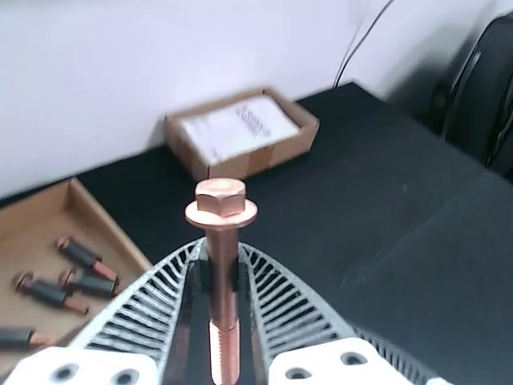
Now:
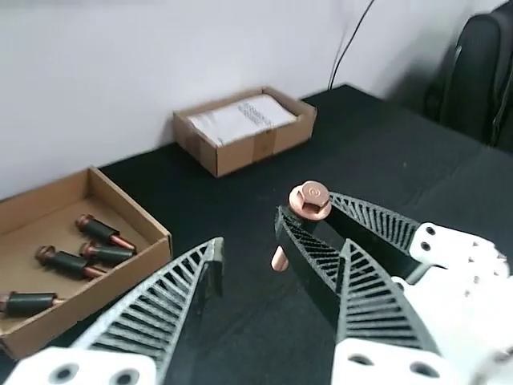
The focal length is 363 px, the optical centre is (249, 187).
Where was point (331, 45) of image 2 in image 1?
[342, 43]
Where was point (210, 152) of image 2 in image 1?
[202, 168]
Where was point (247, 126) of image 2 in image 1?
[244, 135]
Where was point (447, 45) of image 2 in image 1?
[463, 39]
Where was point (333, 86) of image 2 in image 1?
[340, 83]
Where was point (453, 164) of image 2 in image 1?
[452, 188]
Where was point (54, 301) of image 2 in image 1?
[31, 340]
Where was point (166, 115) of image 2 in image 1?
[157, 116]
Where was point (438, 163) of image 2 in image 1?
[437, 186]
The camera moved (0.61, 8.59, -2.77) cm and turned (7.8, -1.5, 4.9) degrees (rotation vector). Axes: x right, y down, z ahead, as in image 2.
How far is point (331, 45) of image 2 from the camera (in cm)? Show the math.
Match in image 1: (342, 43)
Lens distortion: small
Without the rotation = (342, 43) rotated by (-7.8, 1.5, -4.9) degrees = (338, 89)
Parallax in y = 89 − 45 = 44 px
Pixels from centre = 89 − 187 = -98 px
Depth = (focal length × move down − pixels from centre × move ahead) / parallax = (363 × 8.59 − (-98) × (-2.77)) / 44 = (3118.17 − 271.46) / 44 = 2846.71 / 44 = 64.7 cm
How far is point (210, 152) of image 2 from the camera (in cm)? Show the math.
Match in image 1: (202, 168)
Lens distortion: small
Without the rotation = (202, 168) rotated by (-7.8, 1.5, -4.9) degrees = (212, 221)
Parallax in y = 221 − 152 = 69 px
Pixels from centre = 221 − 187 = 34 px
Depth = (focal length × move down − pixels from centre × move ahead) / parallax = (363 × 8.59 − 34 × (-2.77)) / 69 = (3118.17 − (-94.18)) / 69 = 3212.35 / 69 = 46.6 cm
